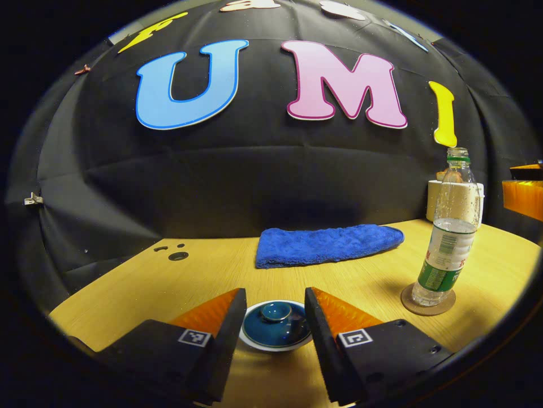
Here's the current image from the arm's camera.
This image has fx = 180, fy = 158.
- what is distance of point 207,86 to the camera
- about 0.325 m
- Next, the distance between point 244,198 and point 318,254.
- about 0.234 m
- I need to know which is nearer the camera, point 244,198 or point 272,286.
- point 272,286
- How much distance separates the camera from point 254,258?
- about 0.386 m
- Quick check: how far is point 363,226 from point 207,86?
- about 0.549 m
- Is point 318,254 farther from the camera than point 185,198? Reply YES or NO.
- NO
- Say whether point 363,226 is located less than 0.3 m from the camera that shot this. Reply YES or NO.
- NO
